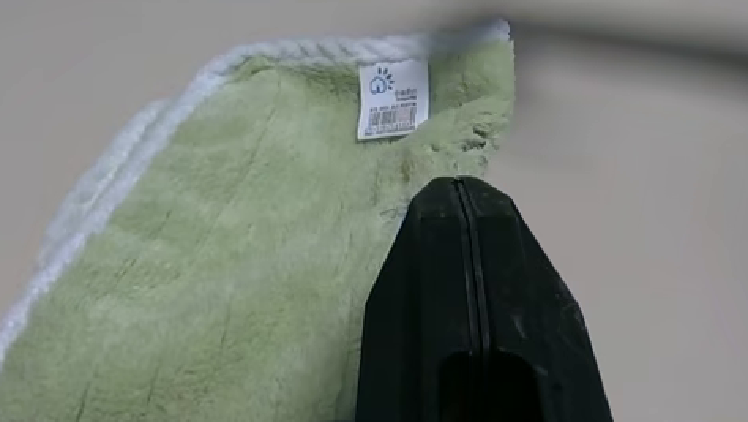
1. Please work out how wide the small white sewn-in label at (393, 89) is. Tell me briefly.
Something like 0.025 meters.
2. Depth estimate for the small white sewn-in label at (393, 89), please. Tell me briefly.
Around 0.235 meters.
